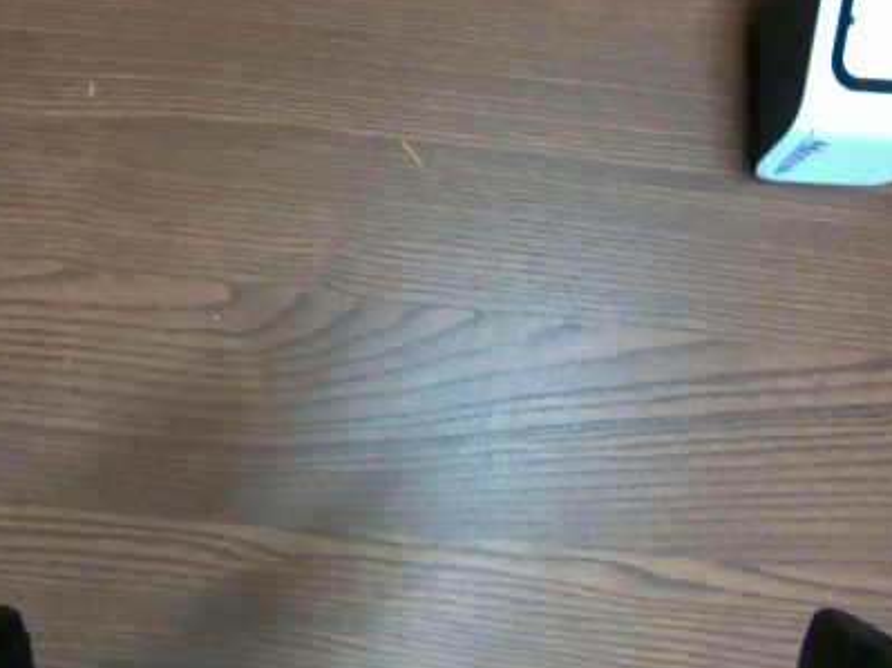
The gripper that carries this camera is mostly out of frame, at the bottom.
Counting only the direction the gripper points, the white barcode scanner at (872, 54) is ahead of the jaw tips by 31.2 cm.
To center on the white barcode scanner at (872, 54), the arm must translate right.
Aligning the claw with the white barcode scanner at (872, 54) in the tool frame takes 22.4 cm to the right and 6.7 cm up.
